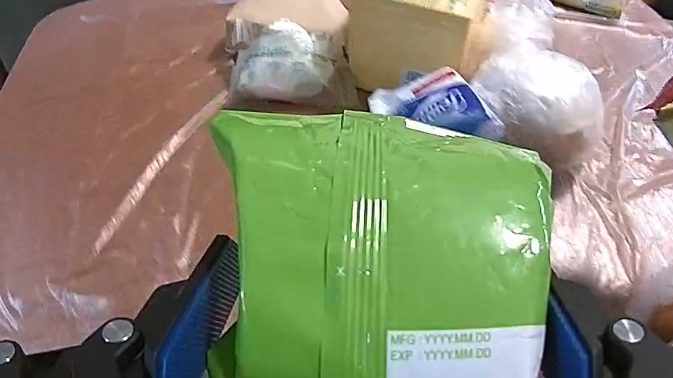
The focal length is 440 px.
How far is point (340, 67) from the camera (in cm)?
28.7
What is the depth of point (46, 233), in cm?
20.0
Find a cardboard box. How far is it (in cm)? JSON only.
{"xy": [416, 4], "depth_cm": 23.7}
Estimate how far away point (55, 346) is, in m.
0.156
